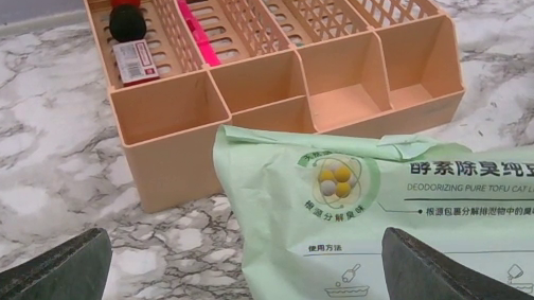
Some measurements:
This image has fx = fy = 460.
Prompt: If you cut the photo in half but wanted to keep the part of the peach organizer at pixel (x=370, y=34), which half would you keep, right or left?
Response: right

Prompt: Suppose the picture is rotated 270 degrees counterclockwise. Is the peach organizer at pixel (x=370, y=34) then in the top or bottom half?
Response: bottom

